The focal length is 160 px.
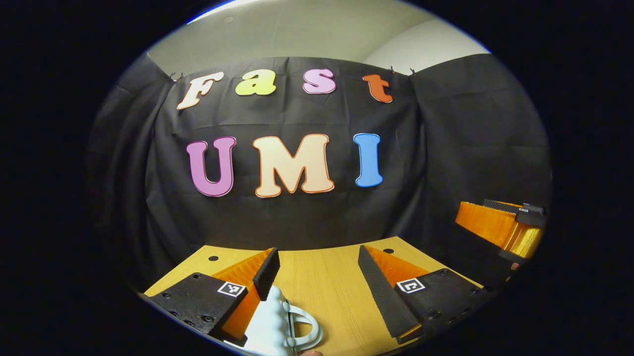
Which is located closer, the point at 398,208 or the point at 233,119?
the point at 233,119

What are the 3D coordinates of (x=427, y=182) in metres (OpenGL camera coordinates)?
(0.644, -0.006, -0.756)

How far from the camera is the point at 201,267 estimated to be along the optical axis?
1.456 ft

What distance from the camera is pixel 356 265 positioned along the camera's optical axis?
1.730ft

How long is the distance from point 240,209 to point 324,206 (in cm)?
38.7

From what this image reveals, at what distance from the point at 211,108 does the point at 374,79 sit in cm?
95.6

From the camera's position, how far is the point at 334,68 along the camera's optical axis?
701 millimetres

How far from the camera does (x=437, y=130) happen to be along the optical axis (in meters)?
0.704

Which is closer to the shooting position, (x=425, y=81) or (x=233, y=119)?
(x=233, y=119)

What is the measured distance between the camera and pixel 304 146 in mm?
664

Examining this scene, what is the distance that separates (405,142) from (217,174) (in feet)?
3.206

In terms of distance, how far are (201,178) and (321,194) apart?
58.0cm

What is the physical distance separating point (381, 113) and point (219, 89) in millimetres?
919

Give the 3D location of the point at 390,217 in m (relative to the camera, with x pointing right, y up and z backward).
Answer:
(0.389, -0.220, -0.755)

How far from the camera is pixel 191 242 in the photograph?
0.650 m

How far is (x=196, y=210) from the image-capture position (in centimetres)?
62.5

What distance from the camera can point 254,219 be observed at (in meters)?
0.670

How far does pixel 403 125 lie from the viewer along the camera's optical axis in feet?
2.513

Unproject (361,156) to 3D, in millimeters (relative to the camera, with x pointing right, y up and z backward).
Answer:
(210, 130, -714)

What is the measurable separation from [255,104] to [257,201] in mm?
528
